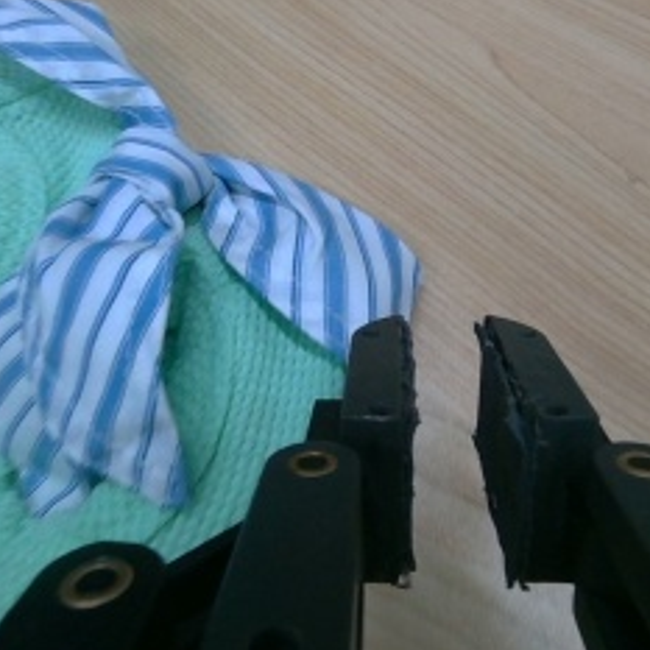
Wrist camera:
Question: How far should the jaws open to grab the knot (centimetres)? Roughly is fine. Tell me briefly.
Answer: roughly 2 centimetres

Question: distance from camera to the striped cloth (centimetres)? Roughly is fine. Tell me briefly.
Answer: Close to 11 centimetres.

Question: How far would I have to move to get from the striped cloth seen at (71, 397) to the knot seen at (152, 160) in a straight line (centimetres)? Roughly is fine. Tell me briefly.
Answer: ~5 centimetres

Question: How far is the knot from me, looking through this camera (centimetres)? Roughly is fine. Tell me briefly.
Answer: About 12 centimetres from the camera.

